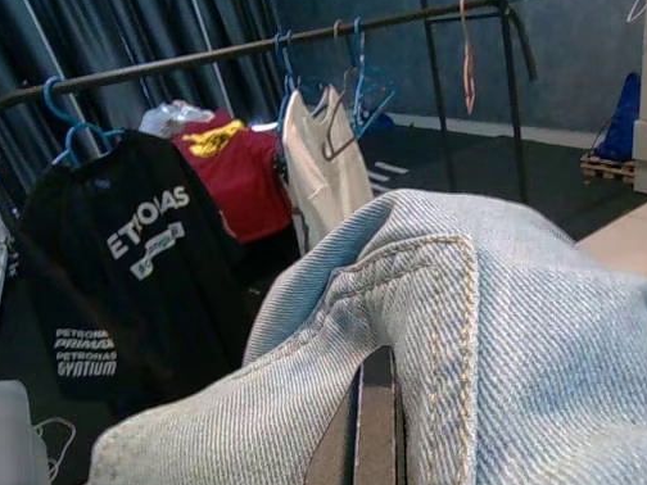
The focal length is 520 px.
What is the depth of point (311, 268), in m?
0.142
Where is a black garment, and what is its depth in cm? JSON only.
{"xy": [126, 246], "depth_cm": 79.1}
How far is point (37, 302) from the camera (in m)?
0.692
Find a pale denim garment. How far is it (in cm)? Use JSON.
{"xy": [574, 433], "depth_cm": 7.1}
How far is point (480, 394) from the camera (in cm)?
7.3
